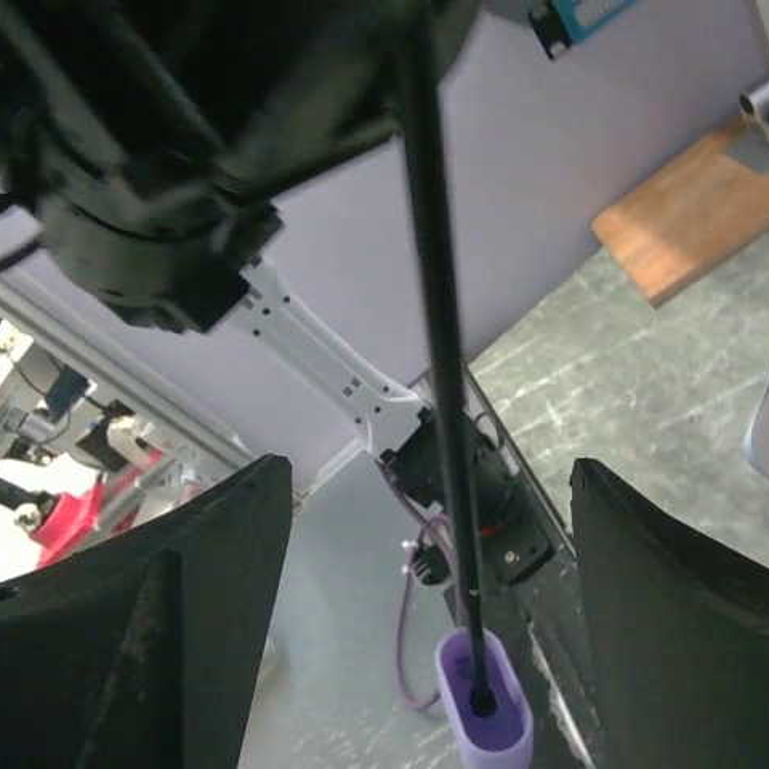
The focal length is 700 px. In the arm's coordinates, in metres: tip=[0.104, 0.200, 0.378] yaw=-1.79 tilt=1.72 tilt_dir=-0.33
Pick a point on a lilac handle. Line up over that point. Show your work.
Lilac handle: pixel (492, 737)
Spot straight below the gripper: right of the picture
Gap right in the picture: about -0.085 m
Gap up in the picture: about 0.015 m
Picture right, in the arm's axes = (cos(yaw), sin(yaw)) = (cos(-1.79), sin(-1.79)) = (-0.217, -0.976)
Picture up, in the arm's axes = (-sin(yaw), cos(yaw)) = (0.976, -0.217)
Move = gap right * picture right + gap up * picture up = -0.085 * (-0.217, -0.976) + 0.015 * (0.976, -0.217) = (0.033, 0.080) m
Goal = tip + move = (0.104, 0.200) + (0.033, 0.080) = (0.137, 0.280) m
Distance to move = sqrt(0.033^2 + 0.080^2) = 0.087 m
Lined up before moving (within 0.02 m)? 0.087 >= 0.02, so no
